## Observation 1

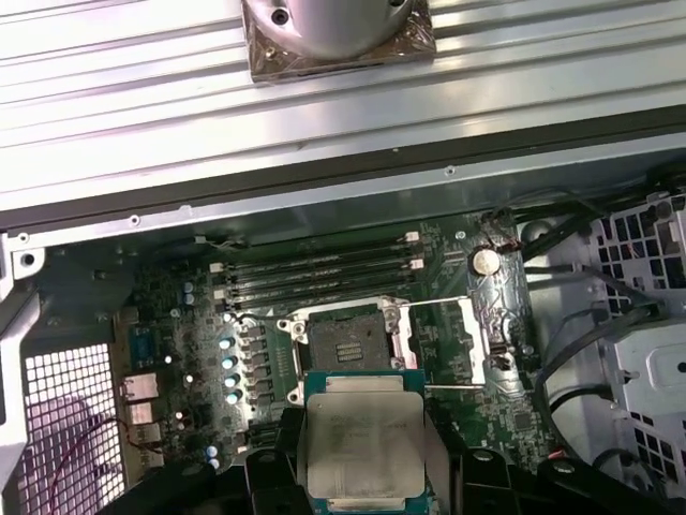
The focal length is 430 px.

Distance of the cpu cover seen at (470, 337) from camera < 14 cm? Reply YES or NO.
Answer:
NO
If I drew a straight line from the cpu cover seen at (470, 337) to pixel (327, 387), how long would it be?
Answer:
19.6 cm
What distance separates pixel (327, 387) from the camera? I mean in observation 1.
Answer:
15.8 cm
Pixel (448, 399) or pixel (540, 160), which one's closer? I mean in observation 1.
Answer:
pixel (540, 160)
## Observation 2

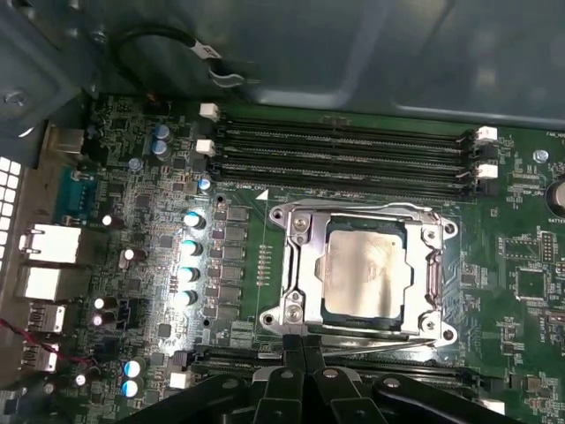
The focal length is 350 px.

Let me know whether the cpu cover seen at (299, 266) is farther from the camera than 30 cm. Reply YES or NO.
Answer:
NO
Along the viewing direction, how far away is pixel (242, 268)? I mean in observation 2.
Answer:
18.6 cm
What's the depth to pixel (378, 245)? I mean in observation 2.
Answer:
18.1 cm
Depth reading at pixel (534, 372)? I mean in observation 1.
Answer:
31.2 cm
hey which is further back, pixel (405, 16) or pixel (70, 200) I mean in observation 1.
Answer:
pixel (405, 16)
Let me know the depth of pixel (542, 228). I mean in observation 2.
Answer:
19.1 cm
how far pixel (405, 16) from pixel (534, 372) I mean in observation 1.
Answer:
30.0 cm
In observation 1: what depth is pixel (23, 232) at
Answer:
18.5 cm
